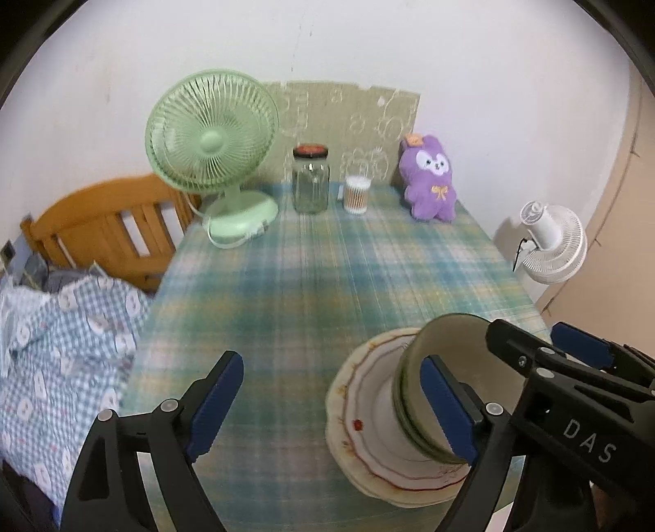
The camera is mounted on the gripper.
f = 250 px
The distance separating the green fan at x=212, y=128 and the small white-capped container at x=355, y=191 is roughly 12.4 inches.
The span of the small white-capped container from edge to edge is 2.1 inches.
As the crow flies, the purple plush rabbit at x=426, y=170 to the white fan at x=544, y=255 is 20.2 inches.
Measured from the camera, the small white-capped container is 19.8 inches away.
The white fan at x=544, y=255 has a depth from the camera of 23.3 inches.
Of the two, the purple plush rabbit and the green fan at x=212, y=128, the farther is the purple plush rabbit.
